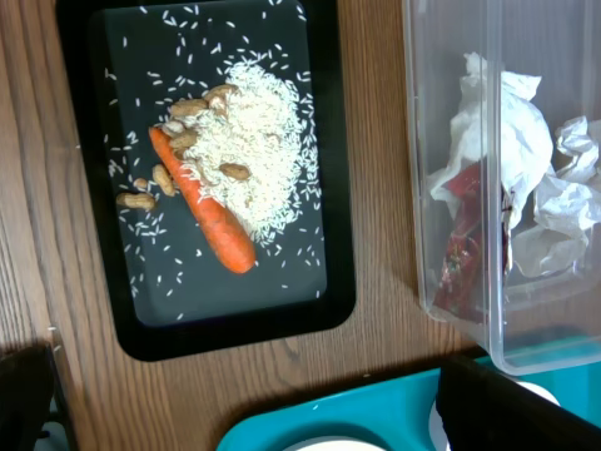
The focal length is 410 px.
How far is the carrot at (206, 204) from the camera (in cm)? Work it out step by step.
Physical span ≈ 12.7 cm
Opposite edges: (159, 129), (247, 270)
Span in pixels = √((247 - 159)² + (270 - 129)²) = 166 px
Depth = focal length · physical span / span in pixels = 410 · 12.7 / 166 = 31.4 cm
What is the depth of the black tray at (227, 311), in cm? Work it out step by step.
Physical span ≈ 20.8 cm
Opposite edges: (87, 181), (346, 162)
Span in pixels = √((346 - 87)² + (181 - 162)²) = 260 px
Depth = focal length · physical span / span in pixels = 410 · 20.8 / 260 = 32.8 cm
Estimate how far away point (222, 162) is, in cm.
30.6
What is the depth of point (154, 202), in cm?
31.9
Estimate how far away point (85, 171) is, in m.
0.31
